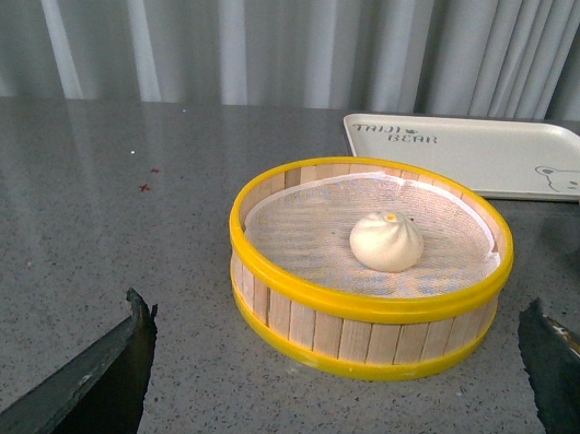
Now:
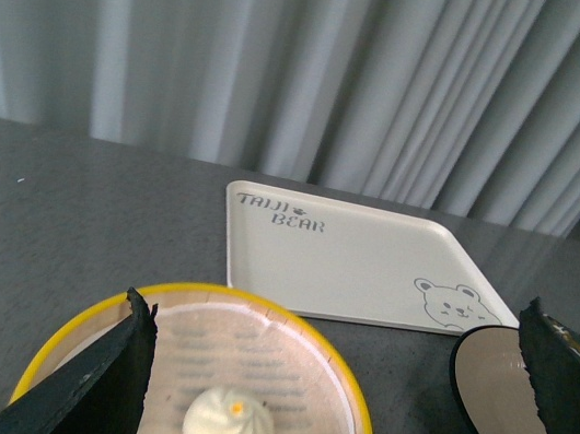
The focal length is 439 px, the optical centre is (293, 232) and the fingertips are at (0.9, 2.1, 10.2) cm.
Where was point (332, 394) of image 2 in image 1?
[468, 222]
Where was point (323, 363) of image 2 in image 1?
[456, 201]
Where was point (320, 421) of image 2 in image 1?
[461, 242]
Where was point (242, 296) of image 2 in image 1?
[377, 164]
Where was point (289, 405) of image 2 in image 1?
[432, 235]
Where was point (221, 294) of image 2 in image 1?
[360, 165]
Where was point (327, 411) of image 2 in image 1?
[466, 236]
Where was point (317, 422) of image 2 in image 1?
[459, 243]
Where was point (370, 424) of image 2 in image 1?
[505, 225]
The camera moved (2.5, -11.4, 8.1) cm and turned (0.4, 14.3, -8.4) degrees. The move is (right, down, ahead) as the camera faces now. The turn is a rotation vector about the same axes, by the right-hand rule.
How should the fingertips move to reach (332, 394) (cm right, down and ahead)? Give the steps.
Same point in image 1: (468, 222)
Lens distortion: small
With the camera's turn undone = (468, 222) rotated by (-0.4, -14.3, 8.4) degrees = (350, 242)
Disparity in y = 242 - 394 = -152 px
Pixels from centre = 242 - 232 = 10 px
Depth = (focal length * move down - pixels from centre * move ahead) / disparity = (439 * (-11.4) - 10 * 8.1) / (-152) = (-5004.6 - 81) / (-152) = -5085.6 / (-152) = 33.5 cm
Right of the camera = (x - centre x) * depth / focal length = (332 - 293) * 33.5 / 439 = 3.0 cm
Down from the camera = (y - centre y) * depth / focal length = (394 - 232) * 33.5 / 439 = 12.4 cm
Offset = (right, down, depth) - fingertips = (3.0, 12.4, 33.5) - (0.9, 2.1, 10.2) = (2.1, 10.3, 23.3) cm
Is that point where the fingertips would close? no
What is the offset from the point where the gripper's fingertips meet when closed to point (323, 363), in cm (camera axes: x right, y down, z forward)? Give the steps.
Same point in image 1: (456, 201)
Lens distortion: small
With the camera's turn undone = (456, 201) rotated by (-0.4, -14.3, 8.4) degrees = (342, 221)
Disparity in y = 221 - 363 = -142 px
Pixels from centre = 221 - 232 = -11 px
Depth = (focal length * move down - pixels from centre * move ahead) / disparity = (439 * (-11.4) - (-11) * 8.1) / (-142) = (-5004.6 - (-89.1)) / (-142) = -4915.5 / (-142) = 34.6 cm
Right of the camera = (x - centre x) * depth / focal length = (323 - 293) * 34.6 / 439 = 2.4 cm
Down from the camera = (y - centre y) * depth / focal length = (363 - 232) * 34.6 / 439 = 10.3 cm
Offset = (right, down, depth) - fingertips = (2.4, 10.3, 34.6) - (0.9, 2.1, 10.2) = (1.5, 8.2, 24.4) cm
Is that point where the fingertips would close? no
